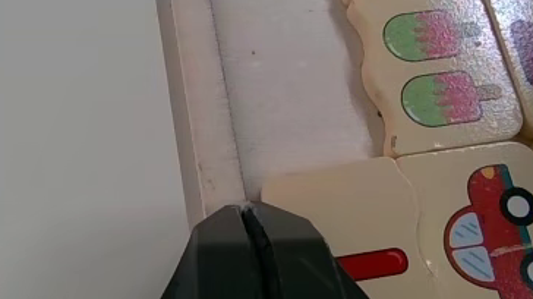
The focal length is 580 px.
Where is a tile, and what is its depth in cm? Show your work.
Location: (434, 72)
Endpoints: (365, 83), (499, 53)
Size in pixels = sqrt((499 - 365)^2 + (83 - 53)^2) = 137 px
Physical size ≈ 2.9 cm
Distance = focal length * physical size / size in pixels = 580 * 2.9 / 137 = 12.3 cm
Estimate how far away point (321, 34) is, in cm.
12.1
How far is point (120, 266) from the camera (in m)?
0.110
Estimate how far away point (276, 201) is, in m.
0.109
